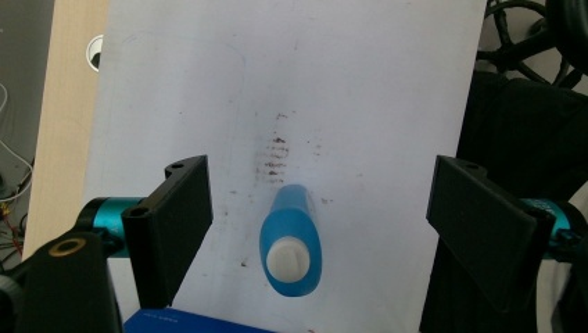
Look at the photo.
Operator: Please tell me whether the bottle located at (x=291, y=240) or the smudges located at (x=278, y=157) is farther from the camera.
Robot: The smudges
Operator: Which is farther away in this picture, the surface at (x=129, y=24) or the surface at (x=486, y=63)?
Robot: The surface at (x=486, y=63)
Operator: Looking at this photo, what's the depth of the surface at (x=83, y=144)?
Robot: 44.9cm
Operator: What distance separates the surface at (x=39, y=212) from the camera?
Robot: 45.6cm
Operator: Between the surface at (x=409, y=25) and the bottle located at (x=291, y=240), what's the distance?
Robot: 33.7cm
